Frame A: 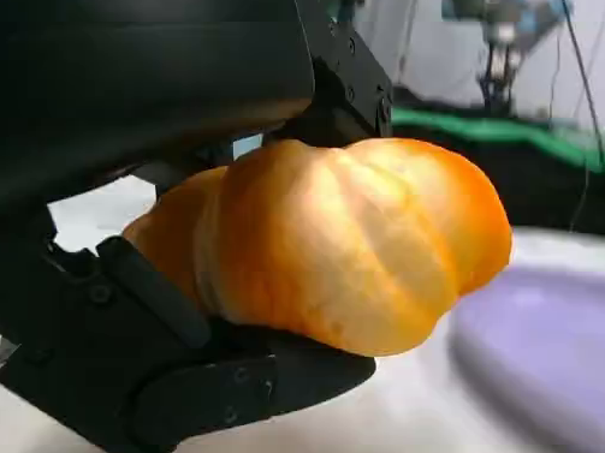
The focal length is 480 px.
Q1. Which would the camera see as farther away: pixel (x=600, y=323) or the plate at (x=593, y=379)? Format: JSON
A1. {"value": "pixel (x=600, y=323)"}

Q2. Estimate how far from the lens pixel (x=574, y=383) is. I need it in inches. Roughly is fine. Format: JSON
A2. {"value_in": 9}

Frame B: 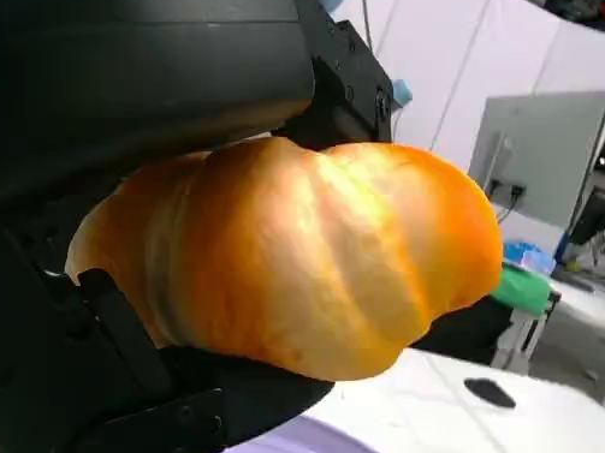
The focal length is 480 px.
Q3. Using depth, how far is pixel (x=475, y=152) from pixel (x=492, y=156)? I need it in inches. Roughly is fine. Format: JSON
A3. {"value_in": 6}

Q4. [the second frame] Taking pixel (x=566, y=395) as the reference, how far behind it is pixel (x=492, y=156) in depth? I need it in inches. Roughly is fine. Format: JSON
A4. {"value_in": 33}

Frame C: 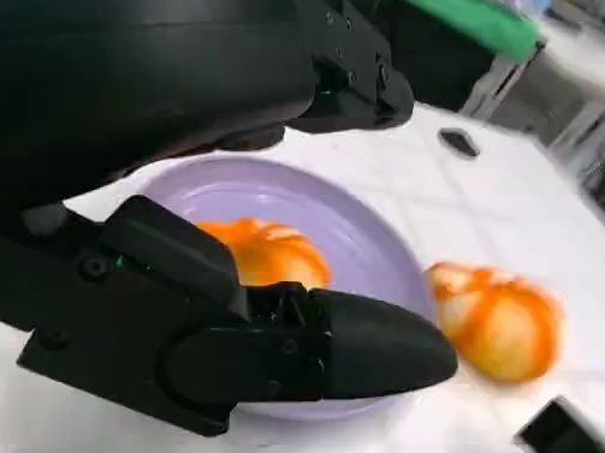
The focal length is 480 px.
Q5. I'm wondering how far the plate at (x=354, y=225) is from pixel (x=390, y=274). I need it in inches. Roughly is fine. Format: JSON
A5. {"value_in": 2}

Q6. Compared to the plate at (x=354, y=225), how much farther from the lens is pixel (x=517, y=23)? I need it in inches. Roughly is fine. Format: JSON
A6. {"value_in": 17}

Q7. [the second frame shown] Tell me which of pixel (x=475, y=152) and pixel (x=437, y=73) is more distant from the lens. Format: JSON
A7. {"value": "pixel (x=437, y=73)"}

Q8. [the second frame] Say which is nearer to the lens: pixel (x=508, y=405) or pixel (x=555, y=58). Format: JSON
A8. {"value": "pixel (x=508, y=405)"}

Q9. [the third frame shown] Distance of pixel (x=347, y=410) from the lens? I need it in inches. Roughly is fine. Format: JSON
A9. {"value_in": 9}

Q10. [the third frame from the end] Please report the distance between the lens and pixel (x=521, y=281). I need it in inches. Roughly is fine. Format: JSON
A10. {"value_in": 12}

